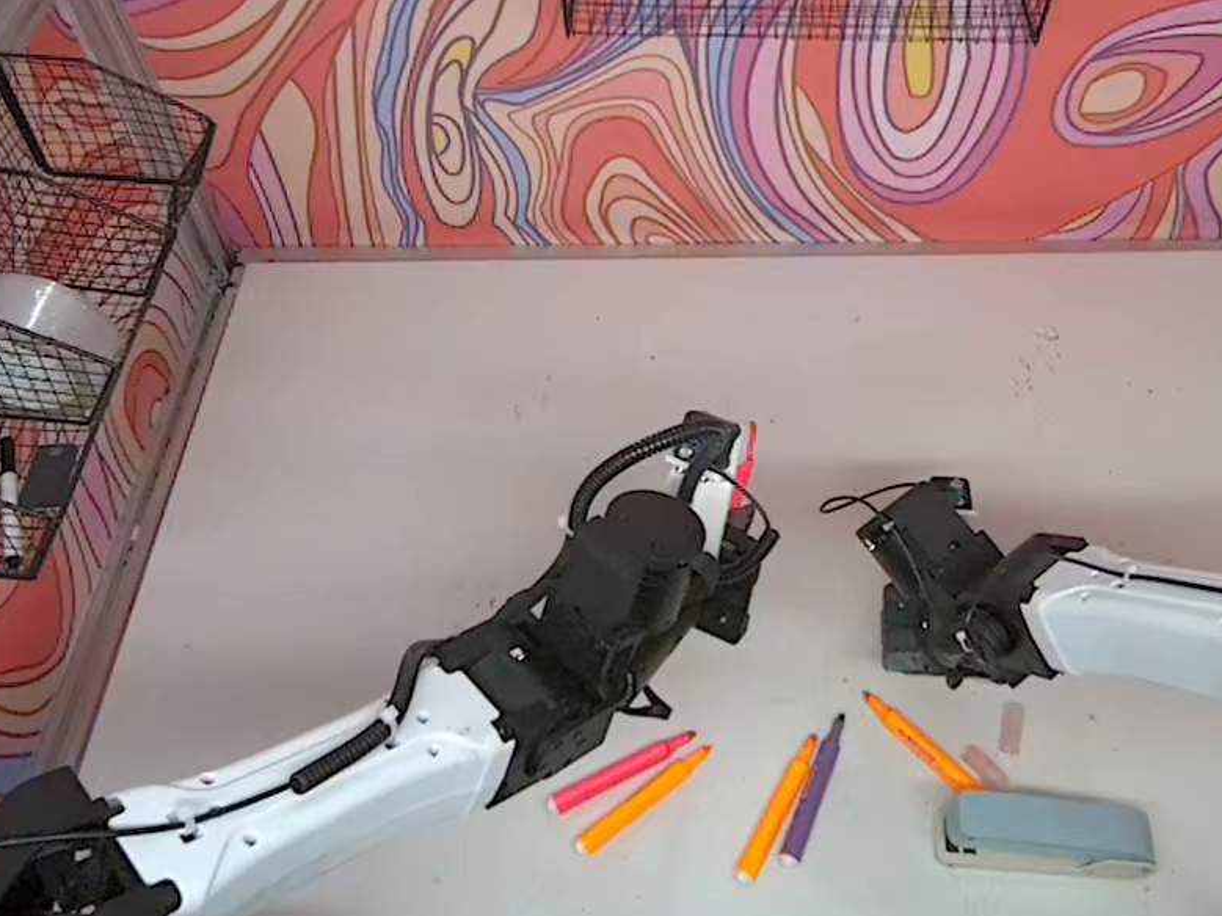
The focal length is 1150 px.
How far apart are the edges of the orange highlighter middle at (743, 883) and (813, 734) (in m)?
0.120
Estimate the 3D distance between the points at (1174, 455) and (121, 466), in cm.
98.8
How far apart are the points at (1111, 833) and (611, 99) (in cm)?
78.3
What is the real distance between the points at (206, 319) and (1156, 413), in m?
0.986
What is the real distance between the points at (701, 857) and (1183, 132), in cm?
84.8
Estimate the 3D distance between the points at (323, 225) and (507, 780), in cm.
81.7
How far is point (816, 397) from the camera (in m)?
1.114
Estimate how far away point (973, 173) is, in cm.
122.2
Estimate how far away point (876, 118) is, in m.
1.175
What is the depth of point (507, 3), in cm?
105.9
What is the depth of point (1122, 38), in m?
1.105
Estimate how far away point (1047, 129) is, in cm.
117.9
